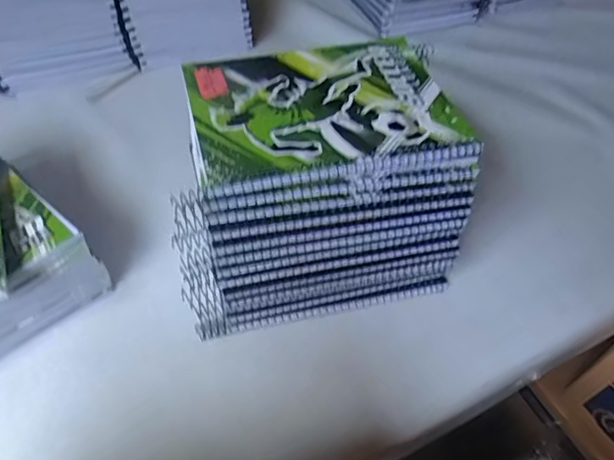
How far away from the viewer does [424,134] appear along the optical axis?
0.36 m

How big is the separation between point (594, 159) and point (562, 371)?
307 millimetres

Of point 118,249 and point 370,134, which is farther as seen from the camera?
point 118,249

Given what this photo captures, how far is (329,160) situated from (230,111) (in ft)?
0.29

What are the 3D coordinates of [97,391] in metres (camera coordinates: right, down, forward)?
(-0.157, 0.122, 0.371)

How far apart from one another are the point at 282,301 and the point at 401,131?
0.522ft

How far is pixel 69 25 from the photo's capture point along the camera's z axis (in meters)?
0.58

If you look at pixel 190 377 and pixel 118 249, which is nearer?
pixel 190 377

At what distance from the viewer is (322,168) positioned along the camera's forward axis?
0.33 m

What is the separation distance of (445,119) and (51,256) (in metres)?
0.31

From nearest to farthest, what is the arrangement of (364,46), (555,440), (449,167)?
(449,167)
(364,46)
(555,440)

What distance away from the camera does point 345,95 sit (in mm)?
392

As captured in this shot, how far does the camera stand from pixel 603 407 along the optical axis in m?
0.67

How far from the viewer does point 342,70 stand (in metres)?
0.41

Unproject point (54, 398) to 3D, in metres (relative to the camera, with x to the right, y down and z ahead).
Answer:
(-0.188, 0.126, 0.367)

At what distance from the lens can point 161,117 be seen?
0.55 metres

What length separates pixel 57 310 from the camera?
0.40 m

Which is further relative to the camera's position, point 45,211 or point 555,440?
point 555,440

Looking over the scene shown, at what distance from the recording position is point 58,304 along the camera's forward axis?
0.40 metres

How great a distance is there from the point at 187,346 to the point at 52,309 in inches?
4.39

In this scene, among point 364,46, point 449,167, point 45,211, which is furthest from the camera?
point 364,46

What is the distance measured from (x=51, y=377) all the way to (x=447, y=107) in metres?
0.37

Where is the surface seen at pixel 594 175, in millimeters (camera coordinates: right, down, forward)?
(316, -60, 561)
